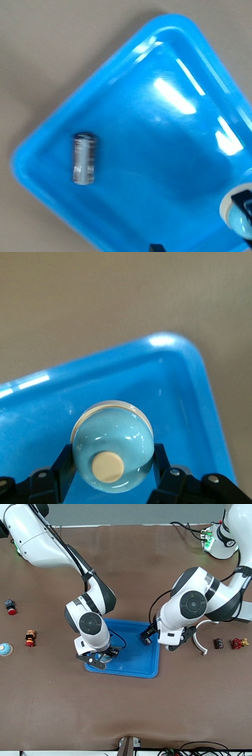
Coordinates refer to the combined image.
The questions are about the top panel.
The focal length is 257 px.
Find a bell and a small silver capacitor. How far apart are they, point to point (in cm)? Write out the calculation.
Bell: at (236, 214), depth: about 27.2 cm
Small silver capacitor: at (85, 159), depth: about 30.9 cm
Gap in the image plane: about 17.2 cm
Depth gap = 30.9 - 27.2 = 3.7 cm
Straight-line distance = sqrt(gap in the image plane^2 + depth gap^2) = sqrt(17.2^2 + 3.7^2) = 17.6 cm
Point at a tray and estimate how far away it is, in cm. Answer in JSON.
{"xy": [173, 131], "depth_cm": 32.3}
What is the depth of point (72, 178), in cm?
34.8
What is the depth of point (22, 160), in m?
0.309
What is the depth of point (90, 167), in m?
0.316
